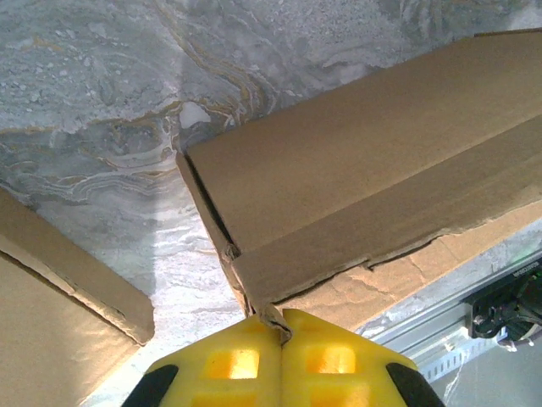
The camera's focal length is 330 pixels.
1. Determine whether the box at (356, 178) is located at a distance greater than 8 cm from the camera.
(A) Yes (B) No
A
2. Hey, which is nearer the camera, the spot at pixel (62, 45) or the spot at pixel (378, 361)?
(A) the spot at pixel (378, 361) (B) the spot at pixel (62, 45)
A
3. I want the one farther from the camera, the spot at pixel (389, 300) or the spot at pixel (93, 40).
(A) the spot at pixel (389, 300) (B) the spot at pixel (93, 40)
B
